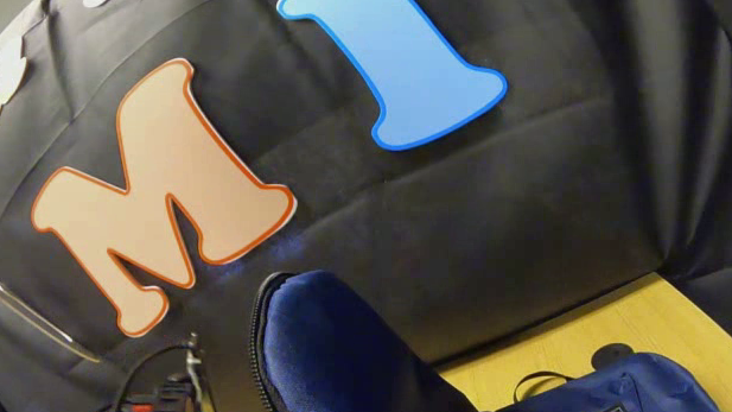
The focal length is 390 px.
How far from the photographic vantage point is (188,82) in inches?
15.46

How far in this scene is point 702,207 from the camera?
35.8 cm

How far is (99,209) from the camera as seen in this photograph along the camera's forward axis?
18.09 inches

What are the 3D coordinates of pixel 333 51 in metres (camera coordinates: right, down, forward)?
(-0.037, -0.186, 0.369)

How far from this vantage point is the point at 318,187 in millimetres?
409

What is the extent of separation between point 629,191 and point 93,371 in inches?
39.54

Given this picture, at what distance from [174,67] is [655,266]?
0.70m

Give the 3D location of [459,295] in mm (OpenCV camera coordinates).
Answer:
(116, 123, 445)

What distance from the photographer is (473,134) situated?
1.253 feet

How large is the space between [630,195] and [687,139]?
4.83 inches

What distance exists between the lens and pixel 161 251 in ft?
1.50

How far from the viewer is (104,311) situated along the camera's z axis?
1.725ft

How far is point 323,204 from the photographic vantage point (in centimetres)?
41.4

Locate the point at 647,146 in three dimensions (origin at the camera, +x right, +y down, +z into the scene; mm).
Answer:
(333, -108, 371)

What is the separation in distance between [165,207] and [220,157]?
109 millimetres

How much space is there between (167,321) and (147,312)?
0.134 feet

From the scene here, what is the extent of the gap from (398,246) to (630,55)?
15.58 inches

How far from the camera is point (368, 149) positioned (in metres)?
0.39
